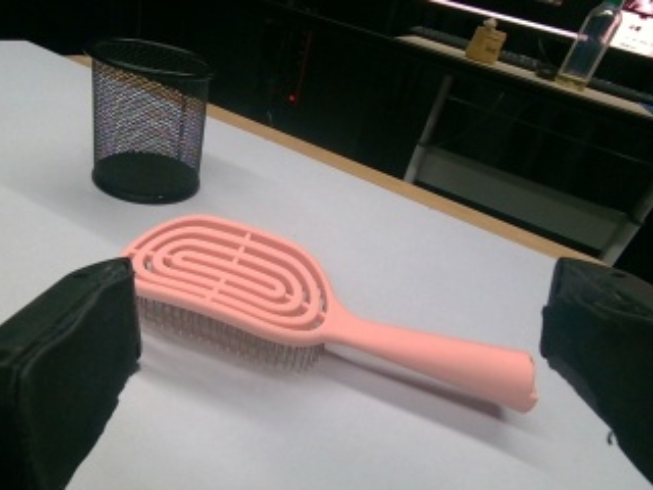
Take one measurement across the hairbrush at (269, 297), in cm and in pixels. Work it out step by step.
Actual span ≈ 21.2 cm
Edges: (126, 251), (533, 384)
Span in the image = √((533 − 126)² + (384 − 251)²) = 428 px
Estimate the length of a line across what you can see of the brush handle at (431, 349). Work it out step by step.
Actual span ≈ 10.3 cm
Edges: (330, 313), (534, 386)
Span in the image = √((534 − 330)² + (386 − 313)²) = 217 px
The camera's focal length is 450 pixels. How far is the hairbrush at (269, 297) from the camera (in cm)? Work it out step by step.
Distance = focal length × actual span ÷ span in the image = 450 × 21.2 ÷ 428 = 22.3 cm
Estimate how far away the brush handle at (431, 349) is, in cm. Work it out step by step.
Distance = focal length × actual span ÷ span in the image = 450 × 10.3 ÷ 217 = 21.4 cm
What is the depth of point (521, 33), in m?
1.412
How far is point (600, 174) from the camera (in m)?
1.509
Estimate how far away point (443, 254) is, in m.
0.372
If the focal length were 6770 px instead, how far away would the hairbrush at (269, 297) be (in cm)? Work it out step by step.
Distance = focal length × actual span ÷ span in the image = 6770 × 21.2 ÷ 428 = 335.3 cm
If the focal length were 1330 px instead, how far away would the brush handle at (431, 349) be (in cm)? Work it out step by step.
Distance = focal length × actual span ÷ span in the image = 1330 × 10.3 ÷ 217 = 63.1 cm
